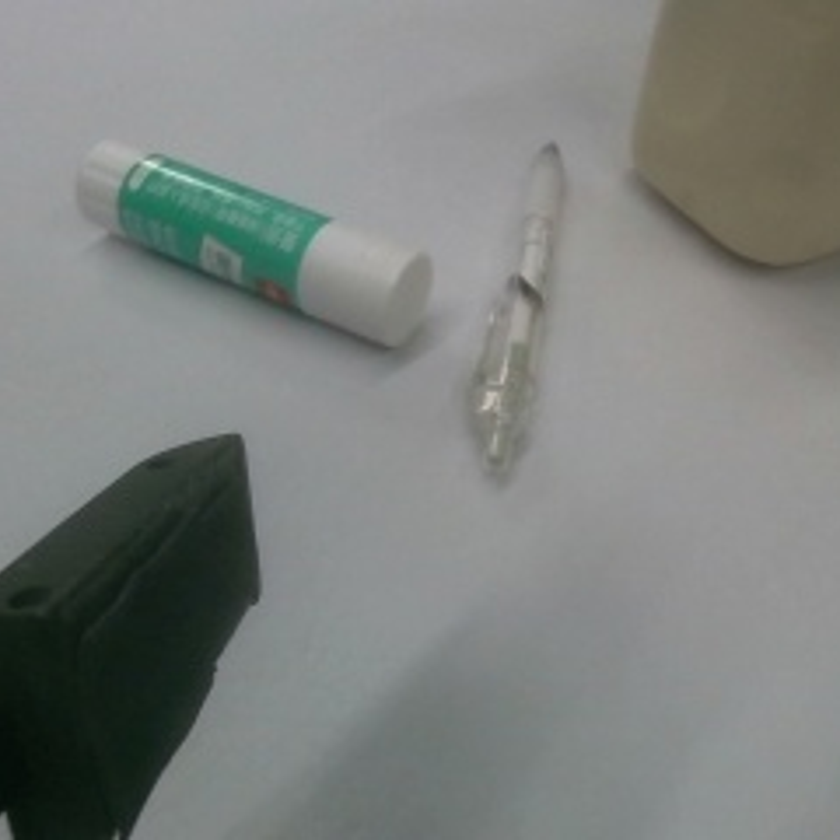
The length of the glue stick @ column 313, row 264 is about ten centimetres.
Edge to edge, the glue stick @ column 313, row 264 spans two centimetres.
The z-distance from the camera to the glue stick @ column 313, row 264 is nineteen centimetres.
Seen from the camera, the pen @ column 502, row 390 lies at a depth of nineteen centimetres.
